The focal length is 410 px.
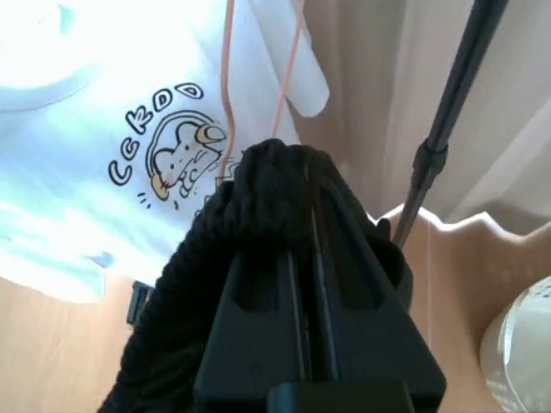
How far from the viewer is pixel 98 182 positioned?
0.482m

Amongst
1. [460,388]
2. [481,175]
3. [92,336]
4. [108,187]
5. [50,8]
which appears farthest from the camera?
[92,336]

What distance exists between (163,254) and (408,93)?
1.594ft

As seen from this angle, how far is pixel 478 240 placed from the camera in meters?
1.235

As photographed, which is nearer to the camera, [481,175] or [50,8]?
[50,8]

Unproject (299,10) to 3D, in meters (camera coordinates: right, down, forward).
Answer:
(0.030, -0.236, 0.486)

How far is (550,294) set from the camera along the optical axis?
1.050 metres

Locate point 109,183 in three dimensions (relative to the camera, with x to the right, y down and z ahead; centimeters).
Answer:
(-20.4, -2.9, 49.6)

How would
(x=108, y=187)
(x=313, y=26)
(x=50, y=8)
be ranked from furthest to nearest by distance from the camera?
(x=313, y=26), (x=108, y=187), (x=50, y=8)

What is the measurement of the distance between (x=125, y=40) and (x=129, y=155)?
15.6 cm

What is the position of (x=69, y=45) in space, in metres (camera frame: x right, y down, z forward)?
(-0.186, -0.145, 0.358)

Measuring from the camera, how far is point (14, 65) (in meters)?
0.338

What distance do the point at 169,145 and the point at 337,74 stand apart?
342 mm

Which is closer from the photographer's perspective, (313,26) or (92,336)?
(313,26)

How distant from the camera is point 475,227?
1253mm

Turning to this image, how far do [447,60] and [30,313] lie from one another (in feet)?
4.793

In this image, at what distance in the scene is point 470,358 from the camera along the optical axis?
44.02 inches

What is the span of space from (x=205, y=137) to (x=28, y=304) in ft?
3.827

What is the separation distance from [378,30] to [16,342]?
4.775 ft

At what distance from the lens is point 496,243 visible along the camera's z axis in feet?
4.013

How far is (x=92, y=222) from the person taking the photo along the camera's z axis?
51.4 centimetres

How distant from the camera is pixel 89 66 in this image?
1.264 ft

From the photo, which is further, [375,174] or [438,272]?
[438,272]
